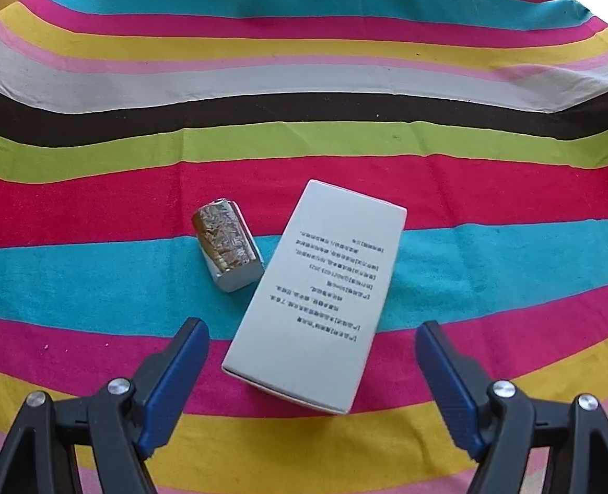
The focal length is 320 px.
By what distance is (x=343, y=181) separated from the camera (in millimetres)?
219

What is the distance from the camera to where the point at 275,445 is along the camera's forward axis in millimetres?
139

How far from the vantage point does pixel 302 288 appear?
0.126m

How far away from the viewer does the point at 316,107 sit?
26.1 centimetres

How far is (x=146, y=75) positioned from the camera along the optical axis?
285 mm

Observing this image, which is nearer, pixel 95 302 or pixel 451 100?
pixel 95 302

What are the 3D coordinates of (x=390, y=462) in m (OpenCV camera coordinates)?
(0.043, 0.111, 0.133)

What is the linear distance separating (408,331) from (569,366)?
124 mm

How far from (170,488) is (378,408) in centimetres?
12.0

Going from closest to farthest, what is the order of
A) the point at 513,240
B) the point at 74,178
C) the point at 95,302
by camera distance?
the point at 95,302, the point at 513,240, the point at 74,178

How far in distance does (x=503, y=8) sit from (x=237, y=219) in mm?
493

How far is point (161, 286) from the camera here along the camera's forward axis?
7.07 inches

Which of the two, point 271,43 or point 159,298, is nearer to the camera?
point 159,298

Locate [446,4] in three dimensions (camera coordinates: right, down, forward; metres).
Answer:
(0.197, -0.336, 0.320)

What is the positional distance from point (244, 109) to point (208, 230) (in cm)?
14.2

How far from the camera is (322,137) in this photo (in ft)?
0.792

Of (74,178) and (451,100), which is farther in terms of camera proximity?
(451,100)

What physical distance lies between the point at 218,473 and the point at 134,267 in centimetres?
13.3

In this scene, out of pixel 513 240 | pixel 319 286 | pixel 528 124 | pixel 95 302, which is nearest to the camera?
pixel 319 286

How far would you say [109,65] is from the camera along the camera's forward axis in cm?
27.7

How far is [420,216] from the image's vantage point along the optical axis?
205 millimetres

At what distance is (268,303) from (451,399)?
75mm

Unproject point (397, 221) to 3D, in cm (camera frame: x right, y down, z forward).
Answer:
(4.2, -1.2, 14.1)
